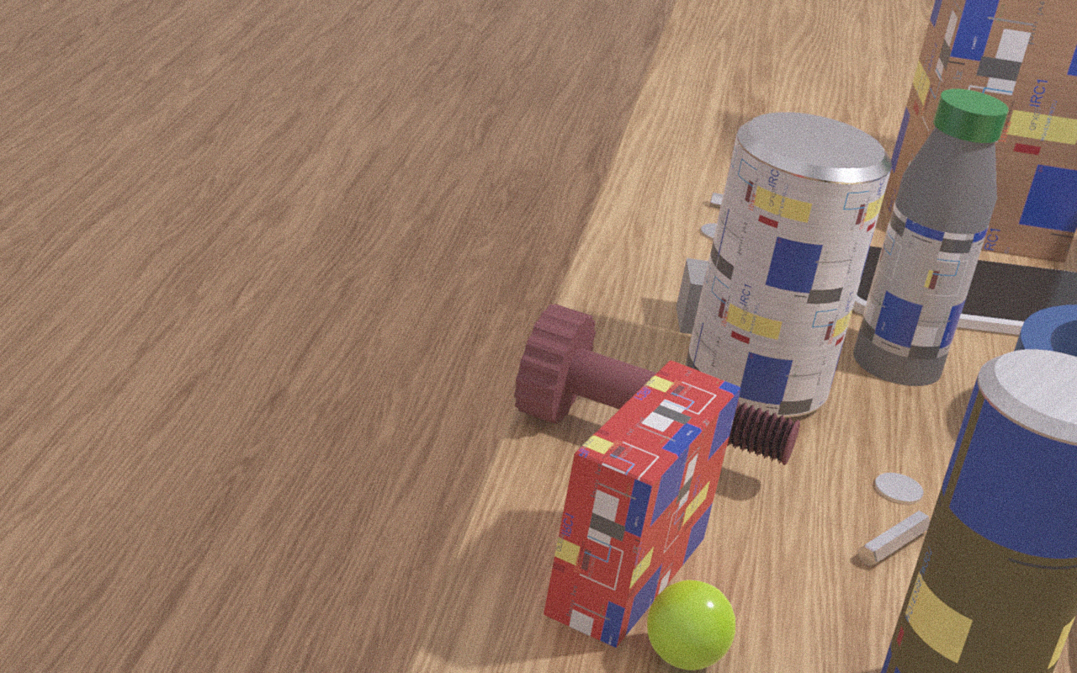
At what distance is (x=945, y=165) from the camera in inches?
28.79

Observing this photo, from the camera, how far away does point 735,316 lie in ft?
2.33

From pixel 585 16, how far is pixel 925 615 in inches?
108.16

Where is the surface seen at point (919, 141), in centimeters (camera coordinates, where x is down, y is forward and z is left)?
(-10.7, 90.9, -20.9)

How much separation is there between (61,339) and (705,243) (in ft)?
3.96

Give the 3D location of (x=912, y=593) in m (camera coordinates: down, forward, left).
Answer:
(0.086, 0.553, -0.125)

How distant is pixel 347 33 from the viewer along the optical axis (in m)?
2.92

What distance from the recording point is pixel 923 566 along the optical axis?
21.49 inches

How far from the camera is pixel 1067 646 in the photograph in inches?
24.47

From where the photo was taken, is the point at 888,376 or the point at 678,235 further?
the point at 678,235

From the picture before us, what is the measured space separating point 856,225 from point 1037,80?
247mm

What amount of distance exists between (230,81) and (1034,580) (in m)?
2.28

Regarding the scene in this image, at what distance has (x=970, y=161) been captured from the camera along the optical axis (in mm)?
729

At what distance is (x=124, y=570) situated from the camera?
1568 millimetres

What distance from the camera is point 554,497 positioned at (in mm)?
656

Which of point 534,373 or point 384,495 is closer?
point 534,373

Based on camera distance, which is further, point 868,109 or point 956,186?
point 868,109
